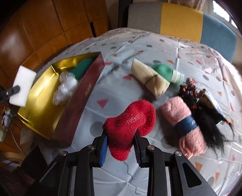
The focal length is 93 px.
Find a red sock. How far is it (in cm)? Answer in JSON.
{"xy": [130, 123], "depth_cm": 10.2}
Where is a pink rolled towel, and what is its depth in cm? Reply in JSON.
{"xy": [186, 122], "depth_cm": 12.7}
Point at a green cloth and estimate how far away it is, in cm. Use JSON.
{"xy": [82, 68], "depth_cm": 24.5}
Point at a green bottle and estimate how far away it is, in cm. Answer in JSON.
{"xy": [164, 72], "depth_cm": 20.1}
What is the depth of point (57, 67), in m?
0.33
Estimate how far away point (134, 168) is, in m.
0.13
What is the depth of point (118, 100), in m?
0.20
